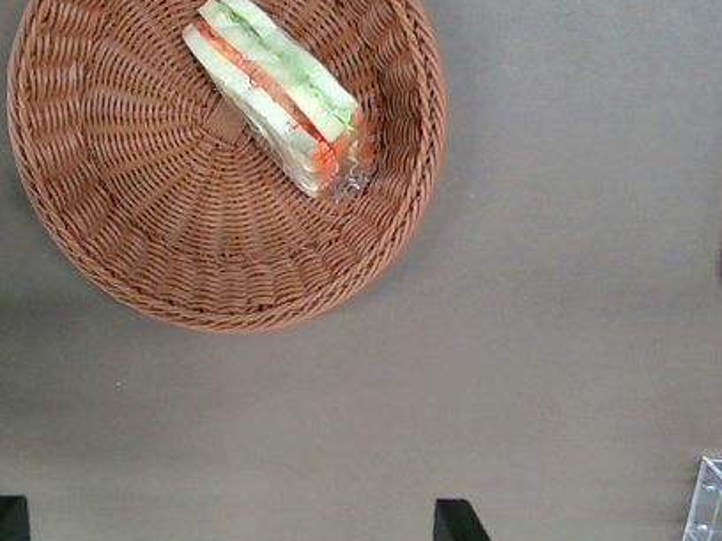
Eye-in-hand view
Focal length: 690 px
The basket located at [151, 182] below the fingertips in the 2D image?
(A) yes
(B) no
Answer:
B
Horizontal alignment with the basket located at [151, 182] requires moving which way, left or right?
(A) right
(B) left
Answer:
B
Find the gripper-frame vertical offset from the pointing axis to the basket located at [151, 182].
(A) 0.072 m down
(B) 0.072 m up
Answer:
B
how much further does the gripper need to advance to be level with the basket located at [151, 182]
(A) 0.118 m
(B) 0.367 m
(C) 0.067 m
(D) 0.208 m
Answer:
B
